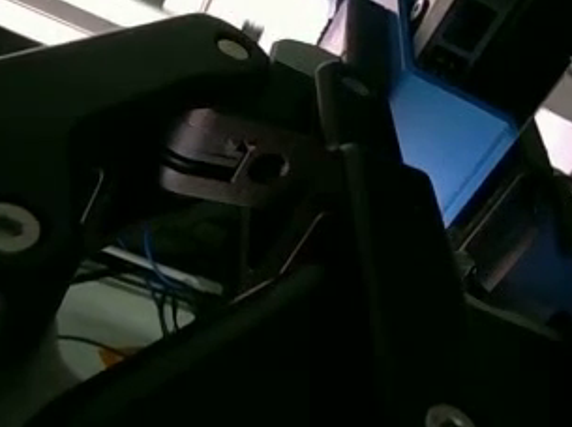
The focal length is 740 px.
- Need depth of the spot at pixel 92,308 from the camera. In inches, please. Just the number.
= 54.9
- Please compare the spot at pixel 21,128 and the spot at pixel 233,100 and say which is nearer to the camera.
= spot at pixel 21,128
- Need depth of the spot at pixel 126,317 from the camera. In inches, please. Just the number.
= 55.0
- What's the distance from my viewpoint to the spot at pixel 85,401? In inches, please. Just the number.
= 2.6
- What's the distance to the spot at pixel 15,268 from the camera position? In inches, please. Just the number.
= 2.7
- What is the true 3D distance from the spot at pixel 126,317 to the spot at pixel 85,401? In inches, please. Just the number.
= 53.9
